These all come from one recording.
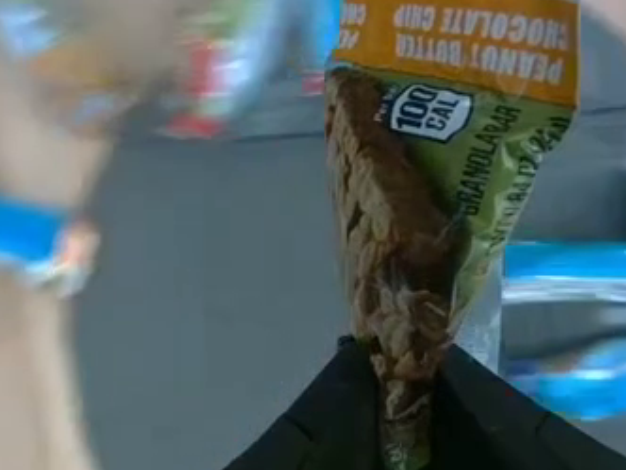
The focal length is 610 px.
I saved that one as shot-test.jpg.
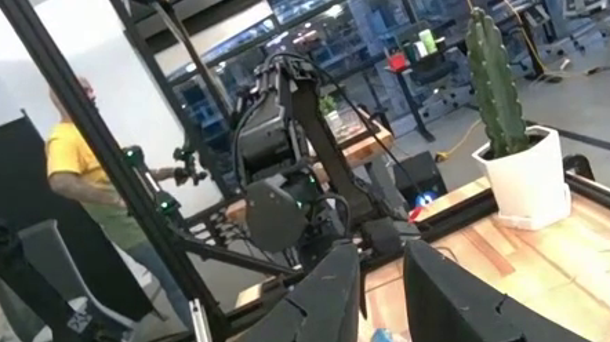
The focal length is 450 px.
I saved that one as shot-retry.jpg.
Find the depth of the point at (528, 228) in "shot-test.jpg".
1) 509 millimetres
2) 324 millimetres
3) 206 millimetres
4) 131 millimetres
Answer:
2
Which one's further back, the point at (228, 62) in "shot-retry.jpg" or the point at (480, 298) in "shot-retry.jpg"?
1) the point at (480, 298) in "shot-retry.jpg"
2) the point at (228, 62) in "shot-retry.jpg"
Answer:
2
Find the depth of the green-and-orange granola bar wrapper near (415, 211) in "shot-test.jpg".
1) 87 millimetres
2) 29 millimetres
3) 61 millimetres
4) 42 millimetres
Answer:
1
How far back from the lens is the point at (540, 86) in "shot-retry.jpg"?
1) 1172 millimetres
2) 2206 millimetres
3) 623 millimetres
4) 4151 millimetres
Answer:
4
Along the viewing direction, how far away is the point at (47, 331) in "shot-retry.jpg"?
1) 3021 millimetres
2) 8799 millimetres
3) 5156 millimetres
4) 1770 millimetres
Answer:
4
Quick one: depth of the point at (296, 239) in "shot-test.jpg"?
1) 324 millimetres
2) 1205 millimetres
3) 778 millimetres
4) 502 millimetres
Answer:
1
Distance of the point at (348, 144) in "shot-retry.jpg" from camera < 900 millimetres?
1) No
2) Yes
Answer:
1
